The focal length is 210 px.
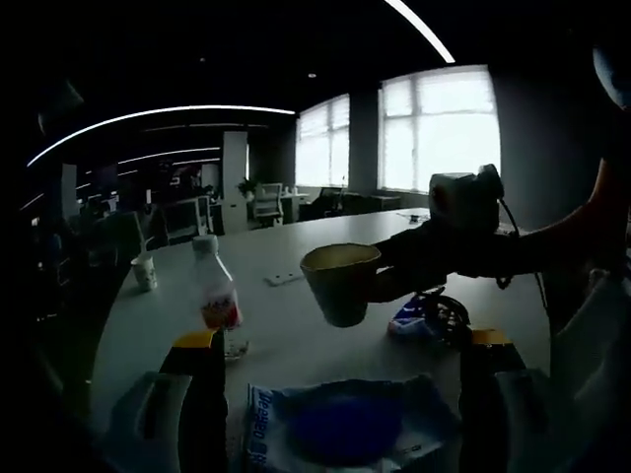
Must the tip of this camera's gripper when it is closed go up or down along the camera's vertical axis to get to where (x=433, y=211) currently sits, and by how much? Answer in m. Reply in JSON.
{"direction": "up", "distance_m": 0.088}

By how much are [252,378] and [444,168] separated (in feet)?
8.667

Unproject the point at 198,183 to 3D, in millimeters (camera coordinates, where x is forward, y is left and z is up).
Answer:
(4479, 3620, 1573)

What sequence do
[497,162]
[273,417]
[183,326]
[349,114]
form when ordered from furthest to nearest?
[349,114], [497,162], [183,326], [273,417]

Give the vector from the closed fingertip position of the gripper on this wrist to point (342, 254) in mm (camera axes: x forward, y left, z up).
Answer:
(115, -10, 38)

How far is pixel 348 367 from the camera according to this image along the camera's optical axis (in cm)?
24.5

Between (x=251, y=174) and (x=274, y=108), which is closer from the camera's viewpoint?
(x=274, y=108)

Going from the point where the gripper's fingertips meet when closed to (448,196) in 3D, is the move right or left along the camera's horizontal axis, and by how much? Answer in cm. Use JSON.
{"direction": "right", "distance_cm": 11.2}

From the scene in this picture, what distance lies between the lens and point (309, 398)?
0.185 metres

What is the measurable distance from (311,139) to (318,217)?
7.032ft

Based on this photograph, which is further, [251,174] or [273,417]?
[251,174]

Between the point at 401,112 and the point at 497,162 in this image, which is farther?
the point at 401,112

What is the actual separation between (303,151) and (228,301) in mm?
4500

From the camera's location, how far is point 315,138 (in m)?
3.836

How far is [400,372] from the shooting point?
0.229 metres

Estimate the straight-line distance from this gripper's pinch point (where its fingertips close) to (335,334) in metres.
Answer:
0.210

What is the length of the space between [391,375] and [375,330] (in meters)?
0.100

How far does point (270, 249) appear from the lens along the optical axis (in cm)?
70.0

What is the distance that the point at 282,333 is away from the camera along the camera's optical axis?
307mm

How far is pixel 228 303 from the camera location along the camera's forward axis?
0.216m

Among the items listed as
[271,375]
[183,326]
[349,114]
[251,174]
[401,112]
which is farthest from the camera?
[251,174]

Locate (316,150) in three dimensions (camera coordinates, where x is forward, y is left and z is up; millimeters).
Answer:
(3859, 385, 1850)

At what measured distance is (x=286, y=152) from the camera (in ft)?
14.802

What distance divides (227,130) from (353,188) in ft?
13.280

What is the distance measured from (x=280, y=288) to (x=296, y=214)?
9.649 ft

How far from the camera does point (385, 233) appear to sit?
96.6cm

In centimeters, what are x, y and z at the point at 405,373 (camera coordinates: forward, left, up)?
(22.6, -9.1, -17.1)
